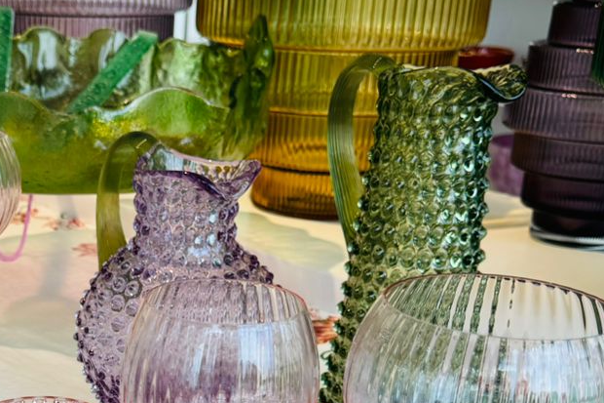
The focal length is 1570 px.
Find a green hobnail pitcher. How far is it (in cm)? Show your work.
Pixel: (410, 180)
Edges: (335, 398), (448, 67)
Size in the image = √((448 - 335)² + (398 - 67)²) = 350 px
Physical size ≈ 19.4 cm
Depth = focal length × physical size / size in the image = 1570 × 19.4 / 350 = 87.0 cm
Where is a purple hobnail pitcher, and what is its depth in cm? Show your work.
Pixel: (163, 253)
Edges: (85, 372), (238, 159)
Size in the image = √((238 - 85)² + (372 - 159)²) = 262 px
Physical size ≈ 15.1 cm
Depth = focal length × physical size / size in the image = 1570 × 15.1 / 262 = 90.5 cm
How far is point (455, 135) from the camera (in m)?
0.853
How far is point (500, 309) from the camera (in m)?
0.762
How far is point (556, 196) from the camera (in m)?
1.540
